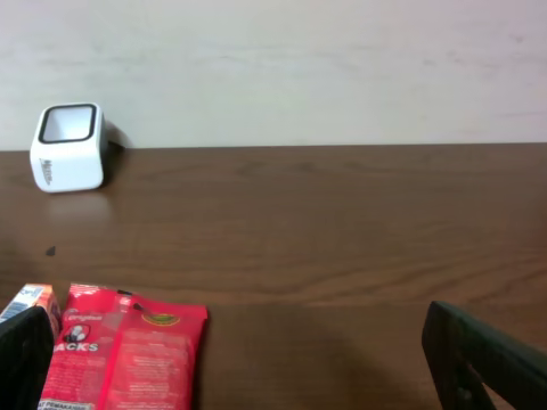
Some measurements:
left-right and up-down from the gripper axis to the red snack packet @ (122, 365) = 7 centimetres left, 12 centimetres down.
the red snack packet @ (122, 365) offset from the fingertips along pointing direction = 10 centimetres.
